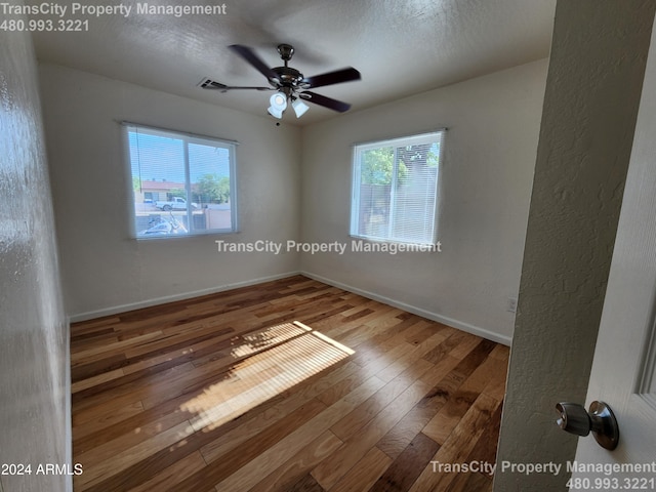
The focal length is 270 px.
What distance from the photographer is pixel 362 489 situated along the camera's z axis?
3.96 ft

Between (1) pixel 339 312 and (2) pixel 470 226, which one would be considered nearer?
(2) pixel 470 226

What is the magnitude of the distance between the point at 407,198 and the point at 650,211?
2.74 metres

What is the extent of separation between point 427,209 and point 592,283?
228cm

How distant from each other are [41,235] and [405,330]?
272cm

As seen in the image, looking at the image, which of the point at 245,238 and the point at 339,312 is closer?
the point at 339,312

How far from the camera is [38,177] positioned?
138 cm

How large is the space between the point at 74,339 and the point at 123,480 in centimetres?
176

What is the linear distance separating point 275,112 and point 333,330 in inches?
81.0

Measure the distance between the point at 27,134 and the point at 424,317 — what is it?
3.26 meters

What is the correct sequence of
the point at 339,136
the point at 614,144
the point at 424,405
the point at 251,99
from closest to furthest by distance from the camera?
the point at 614,144
the point at 424,405
the point at 251,99
the point at 339,136

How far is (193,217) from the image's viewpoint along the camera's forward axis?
3.34 metres

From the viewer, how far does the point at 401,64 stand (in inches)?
89.5

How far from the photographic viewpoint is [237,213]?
12.2ft

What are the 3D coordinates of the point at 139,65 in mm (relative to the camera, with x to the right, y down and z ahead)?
(-1642, -1579, 2355)

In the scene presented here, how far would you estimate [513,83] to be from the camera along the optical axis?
7.45 ft

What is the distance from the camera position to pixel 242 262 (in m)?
3.89

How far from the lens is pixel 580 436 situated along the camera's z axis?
1.64 ft

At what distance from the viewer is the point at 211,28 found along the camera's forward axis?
1.84 meters

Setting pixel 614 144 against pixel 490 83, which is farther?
pixel 490 83

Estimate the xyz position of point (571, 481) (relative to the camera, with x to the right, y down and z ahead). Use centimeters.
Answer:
(50, 48, 55)

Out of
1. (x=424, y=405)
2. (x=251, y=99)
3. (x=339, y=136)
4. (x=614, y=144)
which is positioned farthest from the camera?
(x=339, y=136)

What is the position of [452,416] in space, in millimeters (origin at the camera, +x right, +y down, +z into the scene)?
(751, 1030, 1628)
